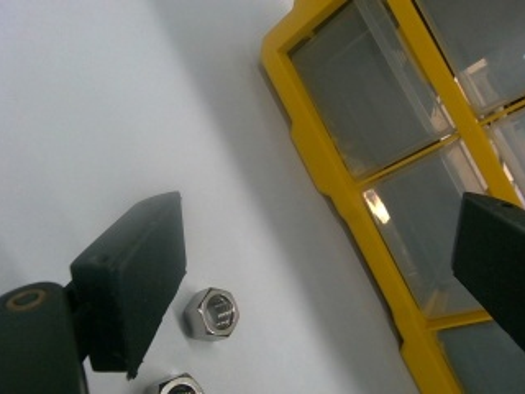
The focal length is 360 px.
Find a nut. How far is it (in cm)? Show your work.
Location: (212, 314)
Edges: (185, 322), (236, 307)
Size in pixels = sqrt((236 - 185)^2 + (322 - 307)^2) = 53 px
True size: about 2.3 cm
Depth = focal length * true size / size in pixels = 360 * 2.3 / 53 = 15.6 cm
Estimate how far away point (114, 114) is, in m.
0.17
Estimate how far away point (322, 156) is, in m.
0.27
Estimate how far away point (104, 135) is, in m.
0.17
